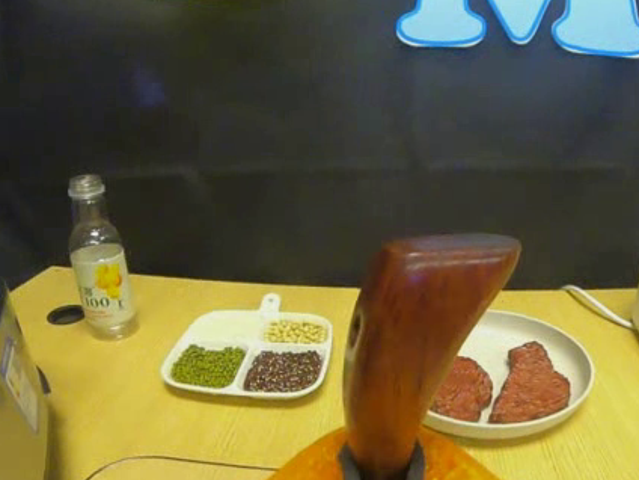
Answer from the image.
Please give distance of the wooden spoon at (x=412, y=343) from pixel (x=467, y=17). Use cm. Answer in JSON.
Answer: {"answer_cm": 61.5}
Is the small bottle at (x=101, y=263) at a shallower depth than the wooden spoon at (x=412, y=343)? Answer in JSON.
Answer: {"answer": false}
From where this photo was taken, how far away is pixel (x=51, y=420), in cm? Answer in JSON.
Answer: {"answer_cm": 37.4}
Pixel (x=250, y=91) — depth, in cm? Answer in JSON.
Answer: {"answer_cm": 63.9}
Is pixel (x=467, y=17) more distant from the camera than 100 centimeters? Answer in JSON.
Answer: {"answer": false}
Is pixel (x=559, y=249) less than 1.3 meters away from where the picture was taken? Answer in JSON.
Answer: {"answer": true}
